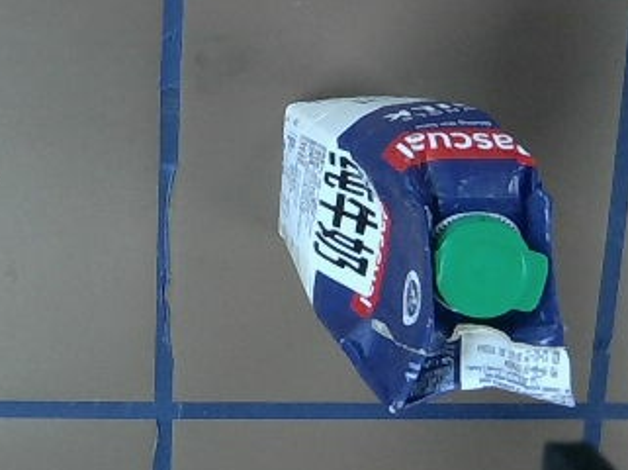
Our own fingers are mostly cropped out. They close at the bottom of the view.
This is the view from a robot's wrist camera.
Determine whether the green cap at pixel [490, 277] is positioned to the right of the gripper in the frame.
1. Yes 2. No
1.
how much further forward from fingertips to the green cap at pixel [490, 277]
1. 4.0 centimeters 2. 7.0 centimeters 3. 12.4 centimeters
3.
